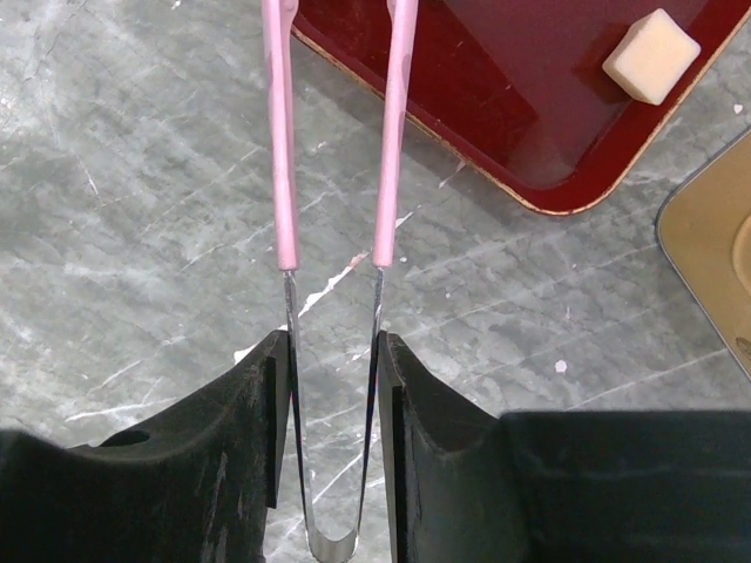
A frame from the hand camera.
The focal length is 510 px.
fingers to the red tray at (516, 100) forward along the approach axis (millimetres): 117
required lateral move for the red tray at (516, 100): right
